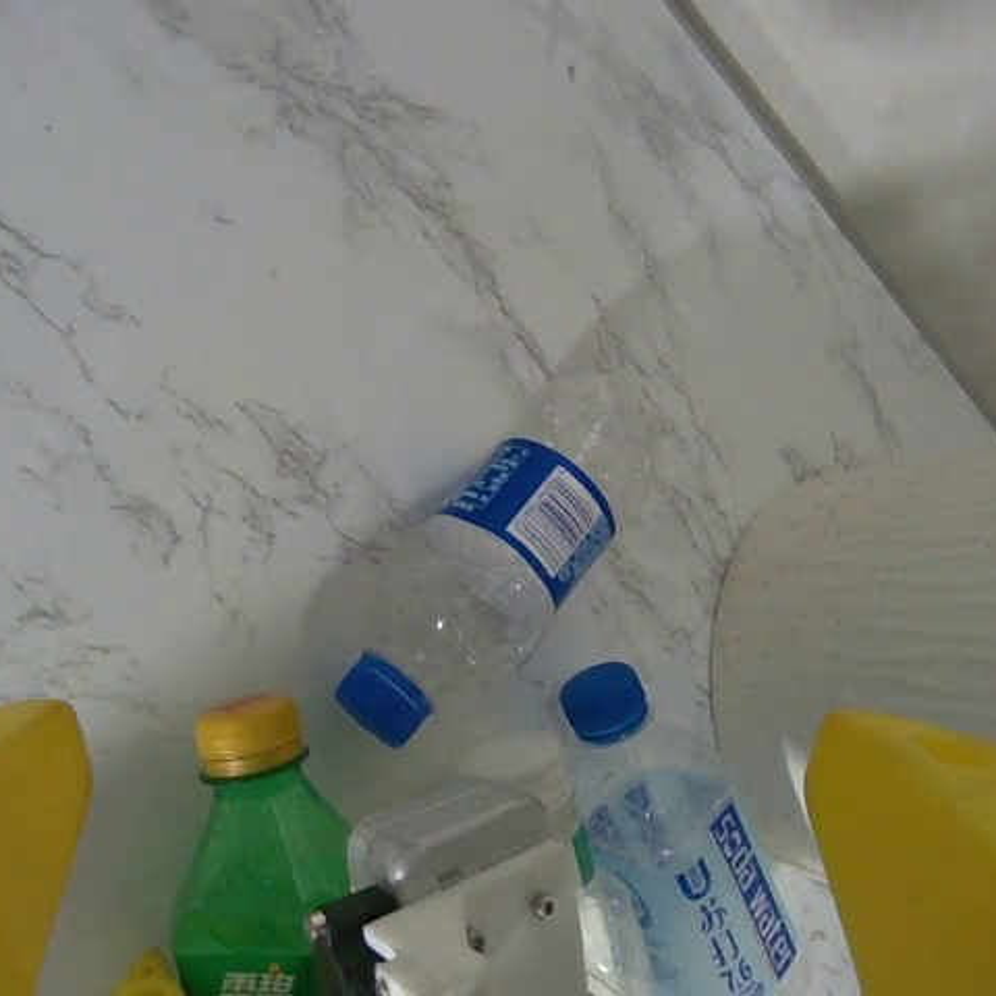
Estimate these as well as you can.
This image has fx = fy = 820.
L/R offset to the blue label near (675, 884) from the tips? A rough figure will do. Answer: Should be 8 cm right.
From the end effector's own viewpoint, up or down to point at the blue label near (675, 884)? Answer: Shift down.
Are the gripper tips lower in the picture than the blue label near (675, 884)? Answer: No.
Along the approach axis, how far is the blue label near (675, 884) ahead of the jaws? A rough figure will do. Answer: Looks like 12 cm.
